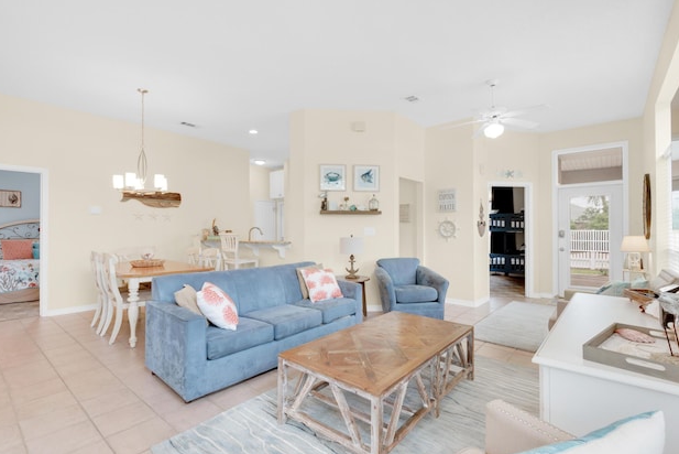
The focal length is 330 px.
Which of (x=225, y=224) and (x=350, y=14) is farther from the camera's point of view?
(x=225, y=224)

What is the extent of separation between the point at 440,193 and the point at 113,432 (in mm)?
5111

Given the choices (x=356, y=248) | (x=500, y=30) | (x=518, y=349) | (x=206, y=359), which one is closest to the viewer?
(x=206, y=359)

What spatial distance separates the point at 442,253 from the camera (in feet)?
18.6

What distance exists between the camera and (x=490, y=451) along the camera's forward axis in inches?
46.9

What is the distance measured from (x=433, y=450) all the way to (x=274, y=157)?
7124 millimetres

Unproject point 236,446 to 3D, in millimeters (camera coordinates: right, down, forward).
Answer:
(-586, 1241, 1898)

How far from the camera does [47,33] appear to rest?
2.95 m

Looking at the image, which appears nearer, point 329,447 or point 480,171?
point 329,447

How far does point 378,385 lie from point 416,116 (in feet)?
14.4

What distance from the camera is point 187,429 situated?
2.07 meters

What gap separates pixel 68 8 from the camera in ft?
8.62

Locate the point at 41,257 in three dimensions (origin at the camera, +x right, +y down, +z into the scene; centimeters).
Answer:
(-411, 41, 458)

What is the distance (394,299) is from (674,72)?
343cm

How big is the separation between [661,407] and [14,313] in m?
6.78

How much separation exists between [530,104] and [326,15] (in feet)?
11.0

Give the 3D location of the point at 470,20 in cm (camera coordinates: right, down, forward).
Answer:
(110, -173, 279)

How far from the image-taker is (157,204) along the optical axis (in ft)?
14.4

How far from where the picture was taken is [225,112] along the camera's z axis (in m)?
5.02

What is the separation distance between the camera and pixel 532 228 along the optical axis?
6.07m

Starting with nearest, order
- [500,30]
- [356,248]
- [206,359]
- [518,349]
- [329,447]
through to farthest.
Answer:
1. [329,447]
2. [206,359]
3. [500,30]
4. [518,349]
5. [356,248]

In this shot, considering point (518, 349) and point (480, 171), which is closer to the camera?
point (518, 349)

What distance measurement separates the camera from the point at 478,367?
297 centimetres
